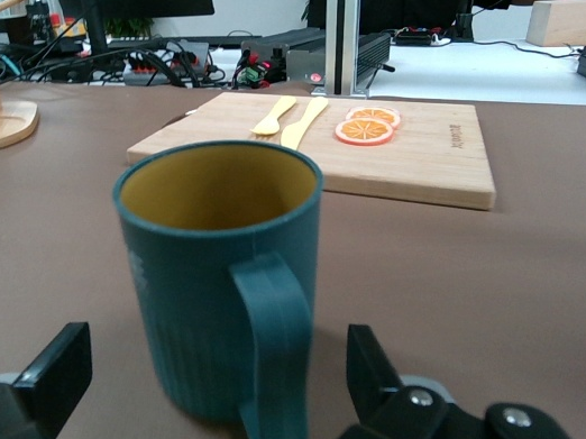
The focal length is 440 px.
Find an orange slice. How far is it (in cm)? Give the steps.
Location: (363, 131)
Edges: (335, 131), (393, 131)
Span in the image = 393 − 335 = 58 px
True span ≈ 5.6 cm
Distance = focal length × true span / span in the image = 440 × 5.6 / 58 = 42.5 cm
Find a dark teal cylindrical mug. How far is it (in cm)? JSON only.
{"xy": [221, 213], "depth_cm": 21.6}
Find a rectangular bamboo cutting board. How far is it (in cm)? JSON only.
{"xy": [433, 162], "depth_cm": 37.2}
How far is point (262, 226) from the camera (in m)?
0.139
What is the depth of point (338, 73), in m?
0.612
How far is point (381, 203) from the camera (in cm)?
34.3
